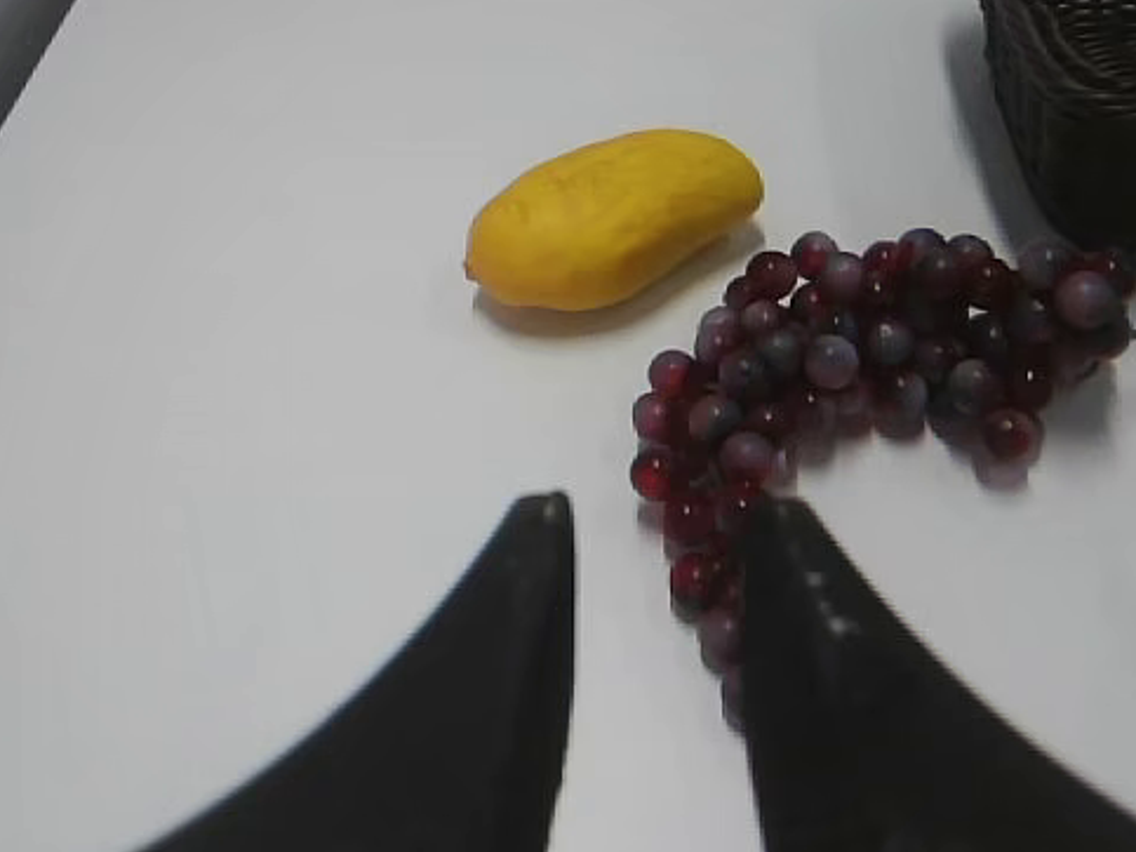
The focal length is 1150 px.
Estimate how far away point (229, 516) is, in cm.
38.5
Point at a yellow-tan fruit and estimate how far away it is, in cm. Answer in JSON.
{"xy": [612, 220], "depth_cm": 42.0}
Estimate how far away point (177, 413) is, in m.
0.414
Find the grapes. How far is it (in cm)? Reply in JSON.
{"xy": [866, 377], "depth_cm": 40.0}
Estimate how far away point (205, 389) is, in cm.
42.2
